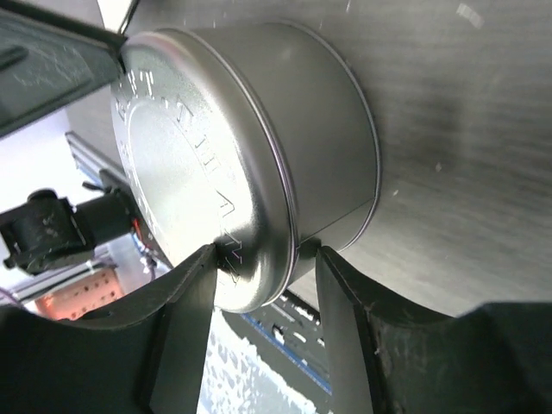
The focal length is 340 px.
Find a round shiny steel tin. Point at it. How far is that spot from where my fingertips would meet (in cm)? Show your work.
Where the fingertips would meet: pixel (266, 251), depth ≈ 14.9 cm
Round shiny steel tin: pixel (246, 134), depth ≈ 11.2 cm
Forward = object depth - fingertip depth = 11.2 - 14.9 = -3.7 cm
Right of the fingertips ≈ -0.6 cm
Down from the fingertips ≈ -4.3 cm
Distance = √(forward² + right² + down²) = √((-3.7)² + (-0.6)² + (-4.3)²) = 5.7 cm
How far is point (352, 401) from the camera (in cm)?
8.2
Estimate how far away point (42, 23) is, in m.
0.14
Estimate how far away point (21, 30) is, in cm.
13.0
